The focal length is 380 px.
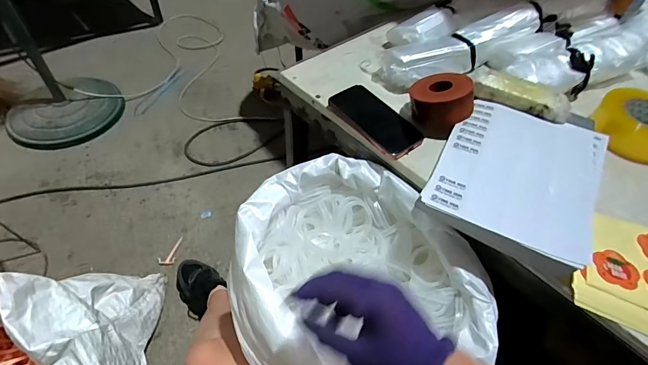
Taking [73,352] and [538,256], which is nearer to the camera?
[538,256]

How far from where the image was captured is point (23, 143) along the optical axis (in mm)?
1343

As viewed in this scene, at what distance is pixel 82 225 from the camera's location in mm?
1181

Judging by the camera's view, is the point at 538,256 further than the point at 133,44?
No

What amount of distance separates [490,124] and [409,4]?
0.477 metres

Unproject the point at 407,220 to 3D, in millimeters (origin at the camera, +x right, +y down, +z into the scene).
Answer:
(130, 59, 590)

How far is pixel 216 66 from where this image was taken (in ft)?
5.671

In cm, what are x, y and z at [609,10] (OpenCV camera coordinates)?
(61.1, -36.8, 81.3)

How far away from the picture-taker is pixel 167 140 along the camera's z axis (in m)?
1.427

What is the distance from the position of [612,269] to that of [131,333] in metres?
0.966

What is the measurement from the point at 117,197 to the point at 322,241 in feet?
3.080

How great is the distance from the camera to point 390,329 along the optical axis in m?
0.312

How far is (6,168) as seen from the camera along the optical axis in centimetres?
129.0

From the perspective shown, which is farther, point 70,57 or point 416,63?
point 70,57

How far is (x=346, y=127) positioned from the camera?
64.4 cm

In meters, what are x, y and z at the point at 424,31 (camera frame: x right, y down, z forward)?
(0.194, -0.290, 0.734)

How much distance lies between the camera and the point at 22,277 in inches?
24.12

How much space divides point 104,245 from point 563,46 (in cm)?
125.9

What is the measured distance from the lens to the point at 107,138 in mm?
1408

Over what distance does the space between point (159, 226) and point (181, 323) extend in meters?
0.327

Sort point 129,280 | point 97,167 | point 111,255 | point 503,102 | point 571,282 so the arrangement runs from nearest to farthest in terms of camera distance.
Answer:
point 571,282 → point 503,102 → point 129,280 → point 111,255 → point 97,167

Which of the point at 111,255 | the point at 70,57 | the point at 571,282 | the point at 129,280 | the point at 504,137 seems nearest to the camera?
the point at 571,282

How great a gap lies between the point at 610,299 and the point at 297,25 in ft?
3.258
